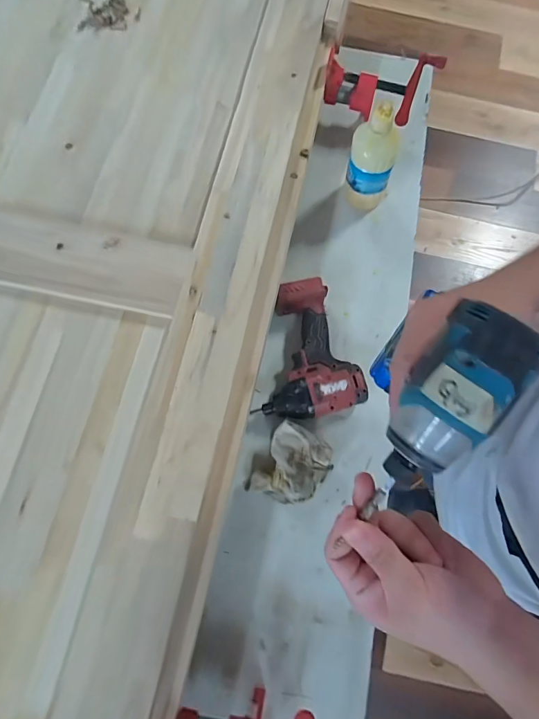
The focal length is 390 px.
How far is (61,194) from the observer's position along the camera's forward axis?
1.949 ft

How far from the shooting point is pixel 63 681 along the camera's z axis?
0.414m

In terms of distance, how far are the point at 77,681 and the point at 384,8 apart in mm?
2348

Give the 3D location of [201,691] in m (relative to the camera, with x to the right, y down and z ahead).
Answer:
(-0.079, 0.406, 0.496)

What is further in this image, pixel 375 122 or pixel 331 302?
pixel 331 302

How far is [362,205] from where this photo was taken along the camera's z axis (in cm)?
66.3

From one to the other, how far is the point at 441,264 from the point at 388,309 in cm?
93.7

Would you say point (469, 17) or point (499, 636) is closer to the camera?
point (499, 636)

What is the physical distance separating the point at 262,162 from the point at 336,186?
0.182m

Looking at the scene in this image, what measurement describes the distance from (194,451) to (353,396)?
22.3cm

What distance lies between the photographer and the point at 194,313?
1.740 feet

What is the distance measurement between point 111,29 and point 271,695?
3.299 feet

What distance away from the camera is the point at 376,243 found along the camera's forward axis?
0.644 metres

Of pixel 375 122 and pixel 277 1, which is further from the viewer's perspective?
pixel 277 1

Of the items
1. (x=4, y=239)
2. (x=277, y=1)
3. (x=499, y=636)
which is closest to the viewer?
(x=499, y=636)

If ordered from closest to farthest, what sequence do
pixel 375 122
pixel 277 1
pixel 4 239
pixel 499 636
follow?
pixel 499 636, pixel 375 122, pixel 4 239, pixel 277 1

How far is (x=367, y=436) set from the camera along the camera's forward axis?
22.69 inches

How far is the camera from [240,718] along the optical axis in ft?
1.536

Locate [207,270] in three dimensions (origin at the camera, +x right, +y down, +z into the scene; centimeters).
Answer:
(-7.9, -12.0, 54.4)

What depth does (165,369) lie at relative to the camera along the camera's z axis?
0.537 m

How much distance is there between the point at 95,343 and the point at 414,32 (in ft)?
6.563

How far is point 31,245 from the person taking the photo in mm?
565

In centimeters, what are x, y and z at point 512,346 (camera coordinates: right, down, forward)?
(12.7, -0.7, 19.3)
